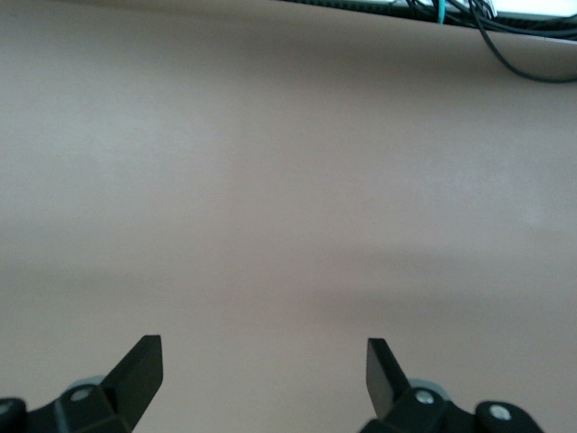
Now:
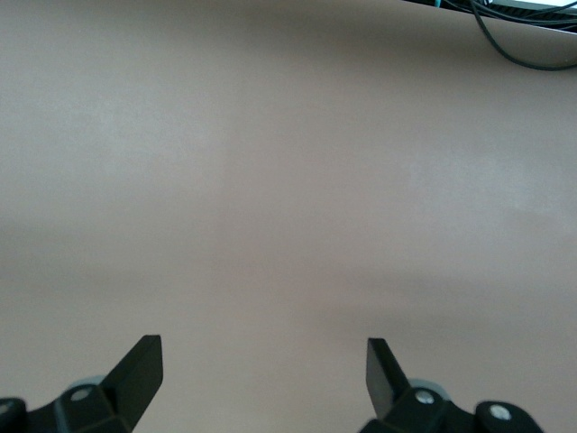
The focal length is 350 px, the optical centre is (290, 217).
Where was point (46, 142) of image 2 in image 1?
[45, 186]
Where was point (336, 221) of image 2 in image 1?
[349, 249]
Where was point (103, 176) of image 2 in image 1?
[106, 217]
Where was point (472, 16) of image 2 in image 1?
[478, 31]
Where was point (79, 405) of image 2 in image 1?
on the gripper
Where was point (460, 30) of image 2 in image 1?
[466, 46]
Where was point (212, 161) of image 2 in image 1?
[218, 195]
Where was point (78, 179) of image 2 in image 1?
[81, 222]
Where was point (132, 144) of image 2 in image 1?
[135, 182]
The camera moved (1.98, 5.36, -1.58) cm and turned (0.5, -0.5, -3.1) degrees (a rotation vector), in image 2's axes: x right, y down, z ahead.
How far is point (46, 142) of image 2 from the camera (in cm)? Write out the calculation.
Match in image 1: (45, 186)
Lens distortion: small
With the camera's turn undone = (45, 186) rotated by (-0.5, 0.5, 3.1) degrees = (52, 176)
Parallax in y = 176 - 142 = 34 px
Pixels from centre = 176 - 217 = -41 px
Depth = (focal length * move down - pixels from centre * move ahead) / parallax = (350 * 5.36 - (-41) * (-1.58)) / 34 = (1876 - 64.78) / 34 = 1811.22 / 34 = 53.3 cm
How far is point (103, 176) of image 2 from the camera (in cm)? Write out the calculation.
Match in image 1: (106, 217)
Lens distortion: small
With the camera's turn undone = (106, 217) rotated by (-0.5, 0.5, 3.1) degrees = (110, 210)
Parallax in y = 210 - 176 = 34 px
Pixels from centre = 210 - 217 = -7 px
Depth = (focal length * move down - pixels from centre * move ahead) / parallax = (350 * 5.36 - (-7) * (-1.58)) / 34 = (1876 - 11.06) / 34 = 1864.94 / 34 = 54.9 cm
